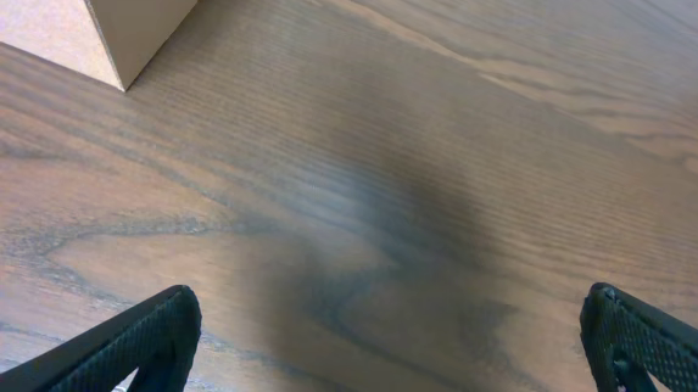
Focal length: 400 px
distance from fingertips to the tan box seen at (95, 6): 19 centimeters.
